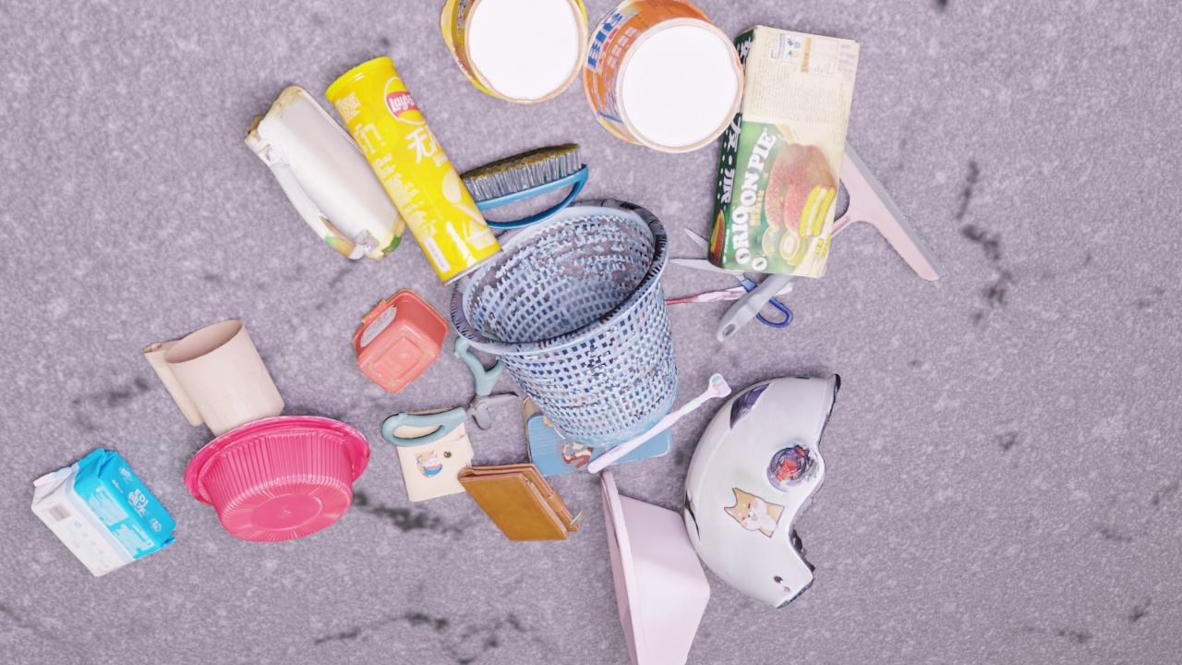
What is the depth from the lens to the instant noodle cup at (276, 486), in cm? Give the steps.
Edges: (184, 471), (364, 471)
Actual size across the view: about 19.6 cm
Size in pixels = 364 - 184 = 180 px
Focal length: about 850 px
Distance = focal length * actual size / size in pixels = 850 * 19.6 / 180 = 92.6 cm
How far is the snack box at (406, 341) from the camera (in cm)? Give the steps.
Edges: (364, 374), (432, 307)
Actual size across the view: about 10.3 cm
Size in pixels = sqrt((432 - 364)^2 + (374 - 307)^2) = 95 px
Distance = focal length * actual size / size in pixels = 850 * 10.3 / 95 = 92.2 cm
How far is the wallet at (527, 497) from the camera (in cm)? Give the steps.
Edges: (458, 474), (578, 528)
Actual size across the view: about 15.7 cm
Size in pixels = sqrt((578 - 458)^2 + (528 - 474)^2) = 132 px
Distance = focal length * actual size / size in pixels = 850 * 15.7 / 132 = 101.1 cm
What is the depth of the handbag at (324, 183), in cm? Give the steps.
Edges: (272, 104), (387, 254)
Actual size across the view: about 17.5 cm
Size in pixels = sqrt((387 - 272)^2 + (254 - 104)^2) = 189 px
Distance = focal length * actual size / size in pixels = 850 * 17.5 / 189 = 78.7 cm
